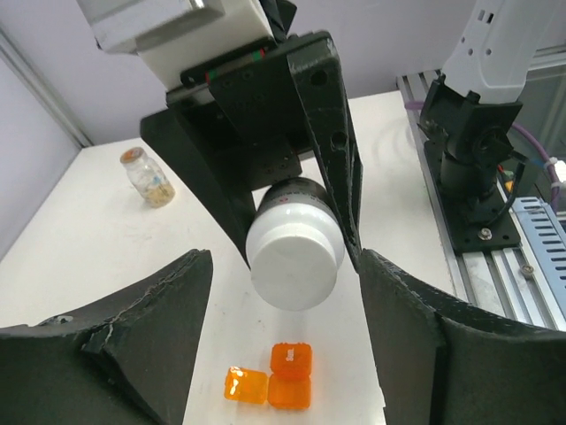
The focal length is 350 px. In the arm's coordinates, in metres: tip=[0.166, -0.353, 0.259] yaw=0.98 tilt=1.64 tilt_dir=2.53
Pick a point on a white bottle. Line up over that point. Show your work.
White bottle: pixel (295, 241)
Going straight down, the gripper lands at: (285, 261)
Gap right in the image: about 0.006 m
Gap up in the image: about 0.005 m
Image right, in the arm's axes = (cos(yaw), sin(yaw)) = (cos(0.98), sin(0.98)) = (0.557, 0.830)
Image up, in the arm's axes = (-sin(yaw), cos(yaw)) = (-0.830, 0.557)
Move = gap right * image right + gap up * image up = 0.006 * (0.557, 0.830) + 0.005 * (-0.830, 0.557) = (-0.001, 0.008) m
Target = tip + move = (0.166, -0.353) + (-0.001, 0.008) = (0.165, -0.345) m
Distance to move = sqrt((-0.001)^2 + 0.008^2) = 0.008 m
Already lined up (within 0.02 m)? 0.008 < 0.02, so yes
